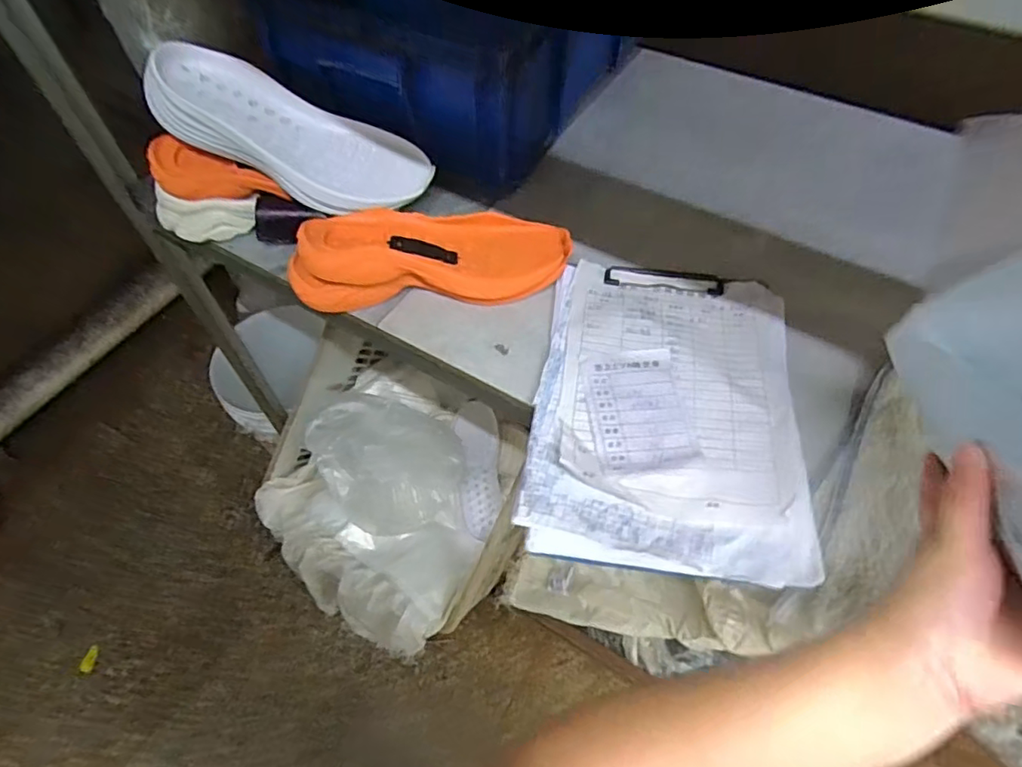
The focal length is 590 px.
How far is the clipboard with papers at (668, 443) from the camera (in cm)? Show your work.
Endpoints: (668, 275), (668, 573)
True size: about 25.5 cm
Size in the image = 573 - 275 = 298 px
Depth = focal length * true size / size in the image = 590 * 25.5 / 298 = 50.5 cm
